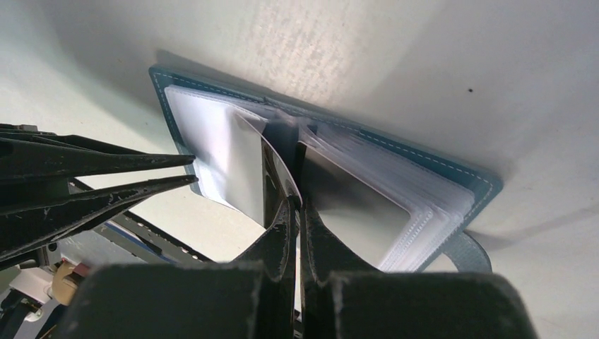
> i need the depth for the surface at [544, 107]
9.4 centimeters
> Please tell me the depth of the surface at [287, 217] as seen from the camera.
11.2 centimeters
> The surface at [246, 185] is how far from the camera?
16.9 centimeters
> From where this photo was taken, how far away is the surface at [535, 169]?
10.9 centimeters
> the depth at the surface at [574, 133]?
9.5 centimeters
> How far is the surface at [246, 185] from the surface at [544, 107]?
13.3 centimeters
